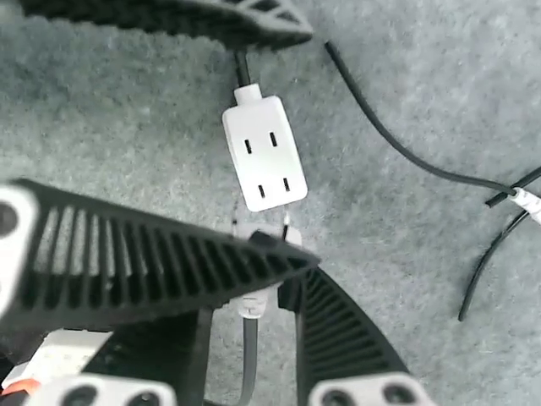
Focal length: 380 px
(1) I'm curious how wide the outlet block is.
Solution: About 2.9 cm.
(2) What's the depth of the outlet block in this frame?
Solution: About 17.6 cm.
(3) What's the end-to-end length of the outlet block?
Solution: About 5.6 cm.
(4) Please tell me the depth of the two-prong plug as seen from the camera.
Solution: About 11.9 cm.
